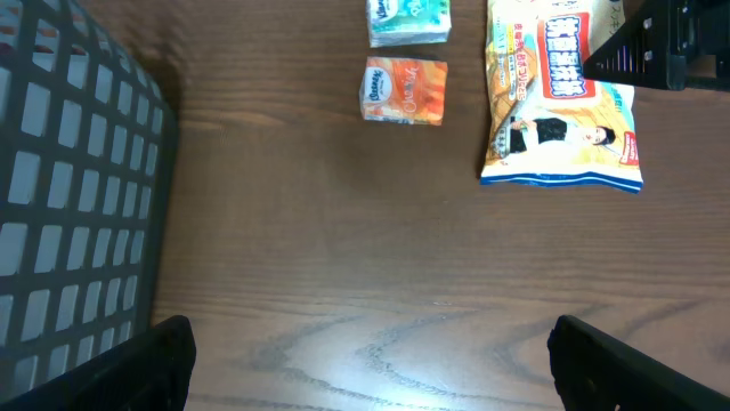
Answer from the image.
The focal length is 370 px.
How much more must the gripper move forward for its fingers to be level with the small orange packet at <404, 81>? [cm] Roughly is fine.
Answer: 27
The red label at <561, 29> is to the right of the end effector, true? True or false?
Answer: True.
Sideways, where's the small orange packet at <404, 81> compared to the fingertips? [cm] Roughly is fine. Positive means right.
Answer: 3
How far is the small teal-green packet at <406, 22> laterally from where the fingertips are? [cm] Roughly is fine. Use signs: + is right.
Answer: 4
Is the red label at <561, 29> still farther away than 38 centimetres along the line the tool tip is pointing? True or false?
Answer: False.
Estimate depth: the small teal-green packet at <406, 22>. [cm] Roughly is fine.
Answer: 33
Determine, in the wrist camera frame, whether the TCP must shift up or down to point straight at the small teal-green packet at <406, 22>.
Answer: up
